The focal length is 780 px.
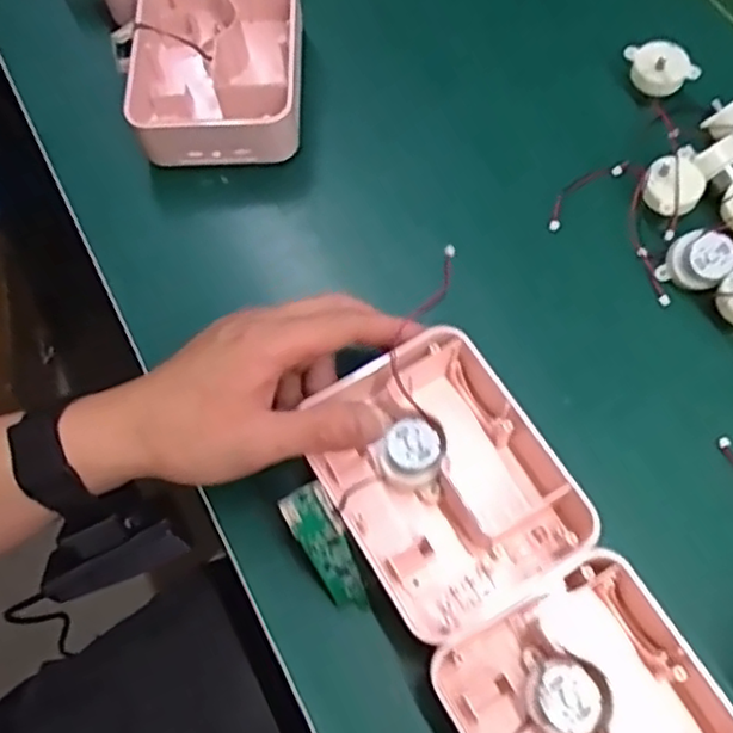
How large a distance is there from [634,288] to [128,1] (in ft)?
1.205

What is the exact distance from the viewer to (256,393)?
14.11 inches

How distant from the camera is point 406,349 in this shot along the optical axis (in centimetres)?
38.4

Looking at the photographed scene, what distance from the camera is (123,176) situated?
21.37 inches

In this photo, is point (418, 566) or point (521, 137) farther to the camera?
point (521, 137)

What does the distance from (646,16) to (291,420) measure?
35.5 centimetres

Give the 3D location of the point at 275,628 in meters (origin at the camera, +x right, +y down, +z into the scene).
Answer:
(-0.044, 0.127, 0.379)

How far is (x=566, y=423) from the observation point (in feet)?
1.410

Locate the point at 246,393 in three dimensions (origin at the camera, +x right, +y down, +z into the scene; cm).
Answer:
(-5.5, 1.2, 35.8)

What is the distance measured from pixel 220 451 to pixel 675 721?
23.4cm

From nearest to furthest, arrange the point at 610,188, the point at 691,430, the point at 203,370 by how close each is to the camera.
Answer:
the point at 203,370 < the point at 691,430 < the point at 610,188

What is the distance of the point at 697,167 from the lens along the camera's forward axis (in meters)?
0.440

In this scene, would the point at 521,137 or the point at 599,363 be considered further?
the point at 521,137

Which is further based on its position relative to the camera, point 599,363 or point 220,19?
point 220,19

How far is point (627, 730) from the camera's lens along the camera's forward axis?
0.350 m

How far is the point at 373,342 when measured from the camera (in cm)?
37.9

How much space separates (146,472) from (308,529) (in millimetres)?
80

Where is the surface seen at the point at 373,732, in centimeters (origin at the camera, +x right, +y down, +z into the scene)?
(0.3, 17.2, 36.8)

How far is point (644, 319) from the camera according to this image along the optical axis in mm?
437

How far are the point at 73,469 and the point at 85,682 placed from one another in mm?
183

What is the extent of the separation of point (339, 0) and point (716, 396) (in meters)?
0.371

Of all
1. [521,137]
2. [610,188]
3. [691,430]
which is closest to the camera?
[691,430]

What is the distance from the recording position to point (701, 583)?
38.6cm
